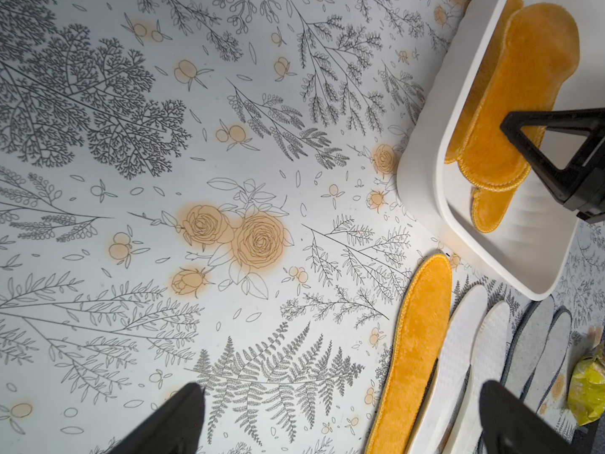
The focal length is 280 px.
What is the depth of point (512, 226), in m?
0.387
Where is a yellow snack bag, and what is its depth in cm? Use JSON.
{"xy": [593, 377], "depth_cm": 50.3}
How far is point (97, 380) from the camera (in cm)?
18.1
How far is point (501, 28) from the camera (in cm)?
25.8
